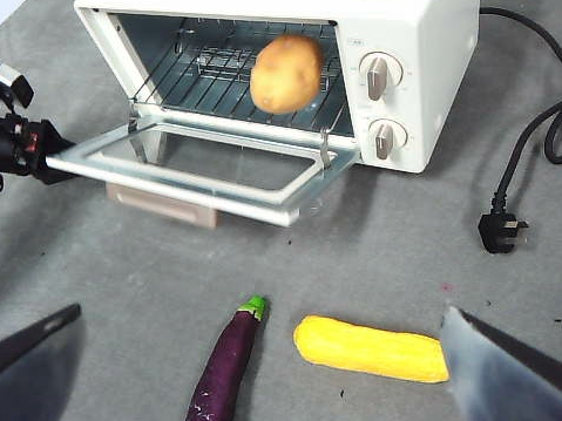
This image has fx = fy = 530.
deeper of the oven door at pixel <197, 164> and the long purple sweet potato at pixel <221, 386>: the oven door
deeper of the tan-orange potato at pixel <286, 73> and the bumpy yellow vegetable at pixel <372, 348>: the tan-orange potato
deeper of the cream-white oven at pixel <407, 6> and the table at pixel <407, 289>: the table
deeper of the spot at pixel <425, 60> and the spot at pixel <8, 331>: the spot at pixel <8, 331>
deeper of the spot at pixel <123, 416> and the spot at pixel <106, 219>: the spot at pixel <106, 219>
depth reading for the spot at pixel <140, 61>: 0.60 meters
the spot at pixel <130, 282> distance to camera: 0.56 meters
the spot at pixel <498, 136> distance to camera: 0.57 meters
